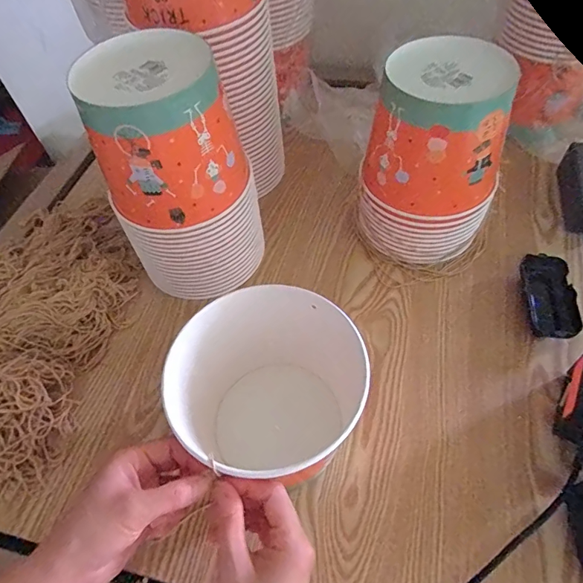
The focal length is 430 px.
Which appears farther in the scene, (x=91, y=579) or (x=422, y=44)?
(x=422, y=44)

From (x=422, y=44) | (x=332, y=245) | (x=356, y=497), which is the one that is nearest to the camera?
(x=356, y=497)

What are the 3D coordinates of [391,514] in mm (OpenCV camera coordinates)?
(92, 205, 400)

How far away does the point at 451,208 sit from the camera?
493mm

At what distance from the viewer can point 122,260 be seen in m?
0.588

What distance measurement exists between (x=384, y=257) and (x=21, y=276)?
17.96 inches

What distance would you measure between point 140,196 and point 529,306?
452mm

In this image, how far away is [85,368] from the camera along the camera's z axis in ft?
1.666

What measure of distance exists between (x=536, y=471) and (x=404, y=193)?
31.1 centimetres

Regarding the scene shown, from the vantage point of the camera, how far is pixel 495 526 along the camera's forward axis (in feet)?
1.270

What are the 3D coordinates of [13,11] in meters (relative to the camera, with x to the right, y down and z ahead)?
(-0.654, -0.658, 1.021)

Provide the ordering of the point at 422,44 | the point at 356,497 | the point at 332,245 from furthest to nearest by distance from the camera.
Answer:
1. the point at 332,245
2. the point at 422,44
3. the point at 356,497

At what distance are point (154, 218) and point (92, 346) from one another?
185mm

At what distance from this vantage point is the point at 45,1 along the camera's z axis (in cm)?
100.5

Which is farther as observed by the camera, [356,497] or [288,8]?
[288,8]

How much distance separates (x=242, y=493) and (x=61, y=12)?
1211mm

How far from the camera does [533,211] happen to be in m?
0.608

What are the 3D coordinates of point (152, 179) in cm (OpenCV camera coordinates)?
(-13.0, -10.5, 40.6)

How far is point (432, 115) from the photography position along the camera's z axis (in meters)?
0.419

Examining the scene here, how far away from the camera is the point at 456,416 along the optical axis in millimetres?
452

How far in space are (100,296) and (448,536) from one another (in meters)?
0.459

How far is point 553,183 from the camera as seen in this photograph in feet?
2.054

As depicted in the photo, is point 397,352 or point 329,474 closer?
point 329,474
